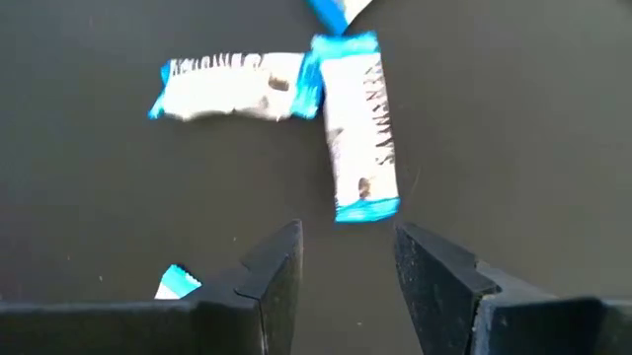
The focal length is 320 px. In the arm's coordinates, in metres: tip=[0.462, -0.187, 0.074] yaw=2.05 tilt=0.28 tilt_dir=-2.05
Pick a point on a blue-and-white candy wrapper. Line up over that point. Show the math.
Blue-and-white candy wrapper: at (360, 143)
Where the gripper would land: (361, 201)
Error right in the image ≈ -0.001 m
Error up in the image ≈ 0.029 m
Image right, in the arm's axes = (cos(yaw), sin(yaw)) = (cos(2.05), sin(2.05)) = (-0.461, 0.887)
Image up, in the arm's axes = (-sin(yaw), cos(yaw)) = (-0.887, -0.461)
Move = error right × image right + error up × image up = -0.001 × (-0.461, 0.887) + 0.029 × (-0.887, -0.461) = (-0.025, -0.014) m
New position = tip + move = (0.462, -0.187) + (-0.025, -0.014) = (0.437, -0.201) m
Distance to move = √((-0.025)² + (-0.014)²) = 0.029 m
Lined up already (within 0.02 m)? 0.029 ≥ 0.02, so no
